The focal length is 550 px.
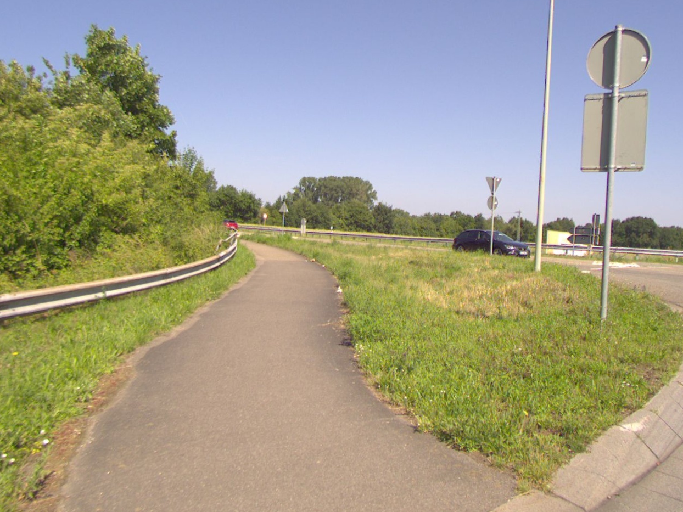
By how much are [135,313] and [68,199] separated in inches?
165

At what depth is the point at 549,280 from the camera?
37.8ft

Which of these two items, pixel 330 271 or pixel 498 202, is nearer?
pixel 330 271

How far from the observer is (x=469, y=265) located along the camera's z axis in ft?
56.5

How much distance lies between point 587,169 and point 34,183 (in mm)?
10585

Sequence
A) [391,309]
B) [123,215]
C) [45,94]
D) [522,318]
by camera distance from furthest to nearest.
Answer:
[45,94] → [123,215] → [391,309] → [522,318]

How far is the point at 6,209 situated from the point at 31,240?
72 cm

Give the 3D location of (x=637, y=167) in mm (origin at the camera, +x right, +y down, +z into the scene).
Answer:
(3724, -1077, 6878)

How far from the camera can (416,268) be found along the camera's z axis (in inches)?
760

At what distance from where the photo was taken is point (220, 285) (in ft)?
37.7

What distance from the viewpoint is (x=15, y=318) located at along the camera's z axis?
7.42 m

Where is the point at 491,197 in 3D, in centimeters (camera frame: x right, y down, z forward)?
(633, -239, 2303)

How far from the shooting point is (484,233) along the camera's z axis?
1096 inches

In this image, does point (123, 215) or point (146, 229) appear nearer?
point (123, 215)

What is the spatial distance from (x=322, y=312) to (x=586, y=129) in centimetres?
471

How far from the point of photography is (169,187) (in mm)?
19399

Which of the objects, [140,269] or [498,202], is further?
[498,202]

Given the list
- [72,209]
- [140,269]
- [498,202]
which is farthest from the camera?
[498,202]

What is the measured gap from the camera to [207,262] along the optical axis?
43.5ft

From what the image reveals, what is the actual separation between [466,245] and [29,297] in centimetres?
2344

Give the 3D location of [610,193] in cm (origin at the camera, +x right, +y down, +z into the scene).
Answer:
(339, -76, 688)

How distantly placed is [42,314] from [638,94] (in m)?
8.64

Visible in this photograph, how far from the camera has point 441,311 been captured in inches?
381
